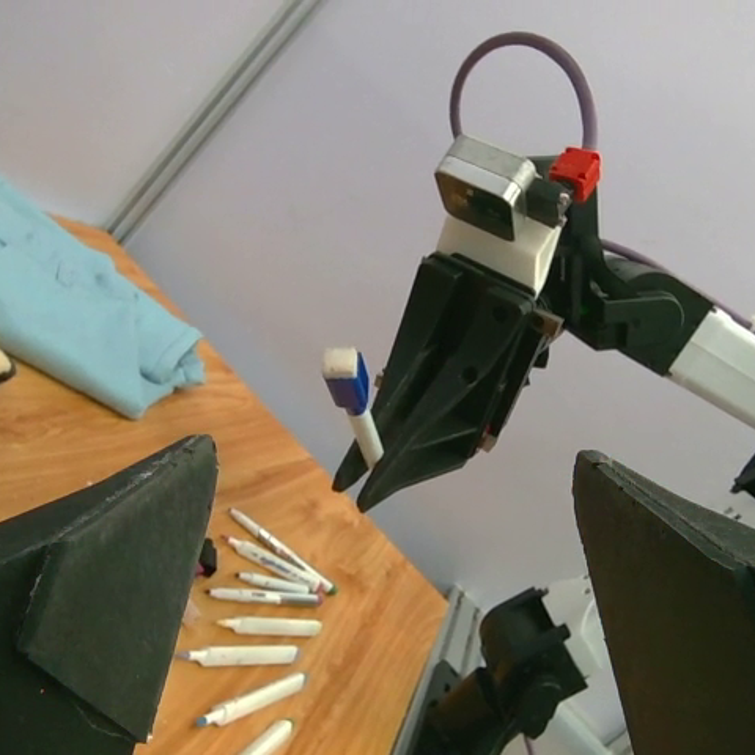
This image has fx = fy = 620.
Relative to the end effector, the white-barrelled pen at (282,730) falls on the left.
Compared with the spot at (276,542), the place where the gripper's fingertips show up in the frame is higher.
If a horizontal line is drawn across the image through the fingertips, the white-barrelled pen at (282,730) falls below it.
